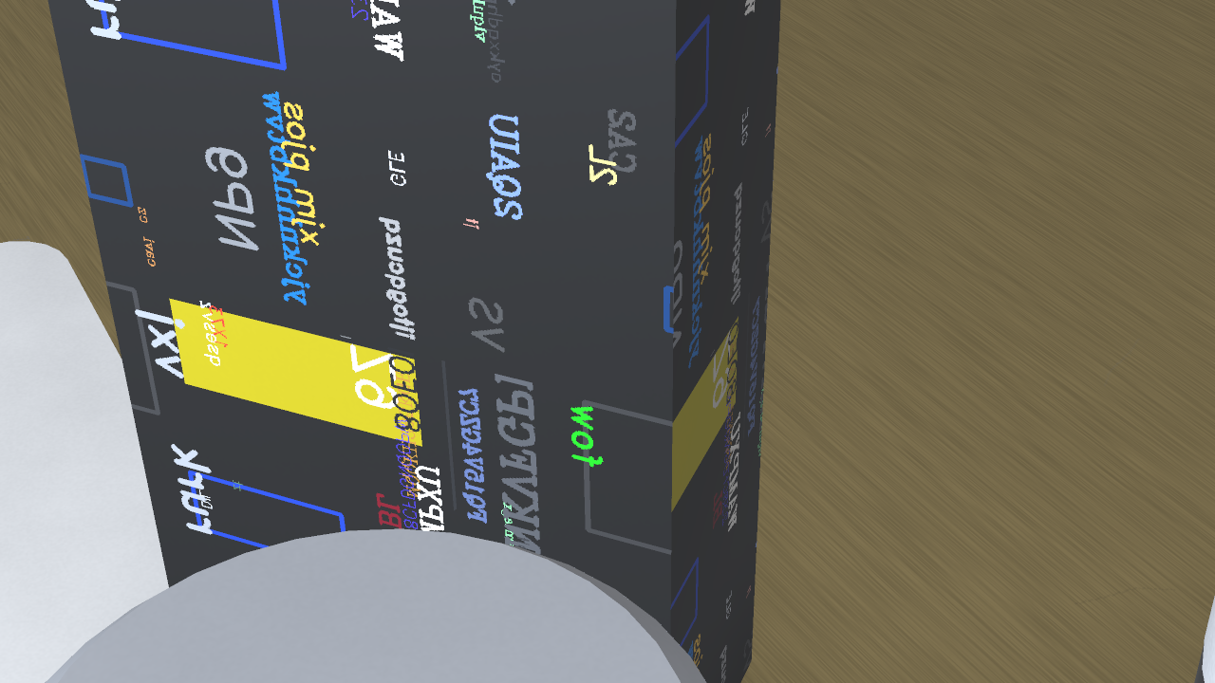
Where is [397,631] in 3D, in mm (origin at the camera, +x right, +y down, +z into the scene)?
(-22, 30, 198)

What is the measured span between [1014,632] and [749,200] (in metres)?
0.119

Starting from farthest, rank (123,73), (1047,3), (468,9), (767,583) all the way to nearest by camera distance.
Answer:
(1047,3) > (767,583) > (123,73) > (468,9)

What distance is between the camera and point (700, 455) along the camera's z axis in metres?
0.280

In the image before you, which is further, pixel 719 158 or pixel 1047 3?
pixel 1047 3

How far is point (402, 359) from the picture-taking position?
0.904 feet

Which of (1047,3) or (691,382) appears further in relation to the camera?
(1047,3)

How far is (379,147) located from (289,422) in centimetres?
5.7

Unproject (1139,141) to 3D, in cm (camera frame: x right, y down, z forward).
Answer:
(13.6, -5.1, 49.0)

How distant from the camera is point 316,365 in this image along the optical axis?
0.283 meters

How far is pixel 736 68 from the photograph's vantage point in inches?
9.96

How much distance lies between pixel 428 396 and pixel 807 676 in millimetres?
103

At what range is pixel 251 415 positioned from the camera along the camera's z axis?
11.64 inches

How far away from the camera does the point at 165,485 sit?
314 millimetres

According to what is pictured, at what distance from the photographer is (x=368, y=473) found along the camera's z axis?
292mm

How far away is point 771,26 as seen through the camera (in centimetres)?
26.4

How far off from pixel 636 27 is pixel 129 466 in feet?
0.660

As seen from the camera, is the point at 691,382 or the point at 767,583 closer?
the point at 691,382

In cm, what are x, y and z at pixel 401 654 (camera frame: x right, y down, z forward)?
(-2.1, 3.2, 19.5)

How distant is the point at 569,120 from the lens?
9.45 inches

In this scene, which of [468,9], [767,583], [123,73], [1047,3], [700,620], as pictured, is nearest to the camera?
[468,9]

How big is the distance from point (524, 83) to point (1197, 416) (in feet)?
0.702

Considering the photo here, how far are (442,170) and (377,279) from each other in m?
0.024
